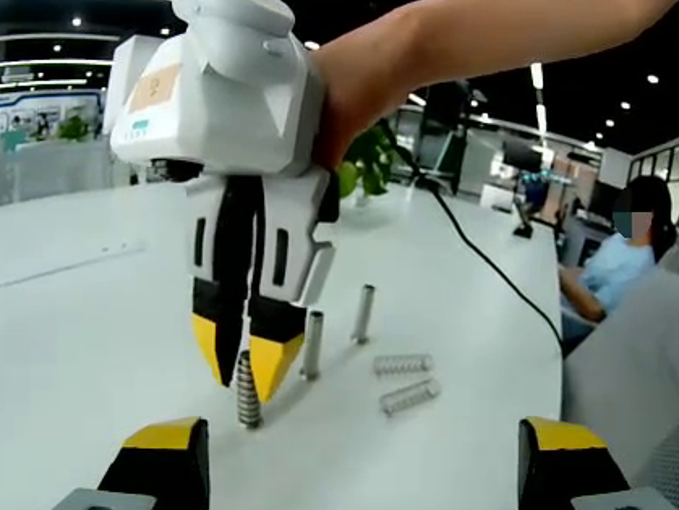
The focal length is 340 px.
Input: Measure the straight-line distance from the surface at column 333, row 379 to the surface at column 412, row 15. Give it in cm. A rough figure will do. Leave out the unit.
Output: 26
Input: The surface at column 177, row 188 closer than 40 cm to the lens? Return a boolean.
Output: false
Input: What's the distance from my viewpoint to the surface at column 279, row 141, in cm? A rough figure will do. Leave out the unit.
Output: 12
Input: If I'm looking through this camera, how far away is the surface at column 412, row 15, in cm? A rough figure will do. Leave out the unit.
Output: 15
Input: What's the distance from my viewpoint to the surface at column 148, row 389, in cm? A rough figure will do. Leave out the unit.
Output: 21
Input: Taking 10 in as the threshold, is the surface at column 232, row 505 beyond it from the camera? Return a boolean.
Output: false
